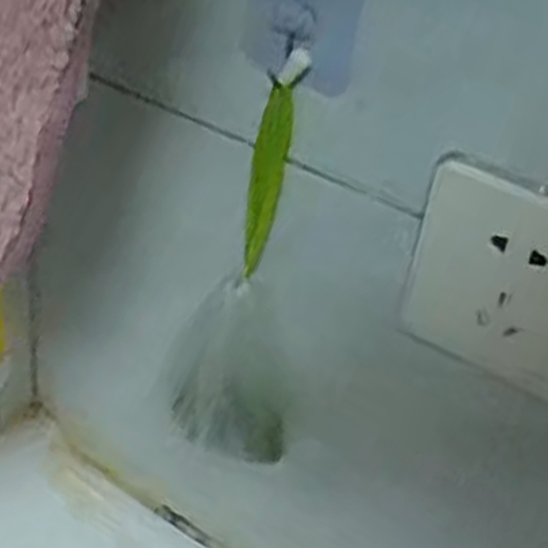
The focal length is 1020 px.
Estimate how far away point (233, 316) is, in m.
0.481
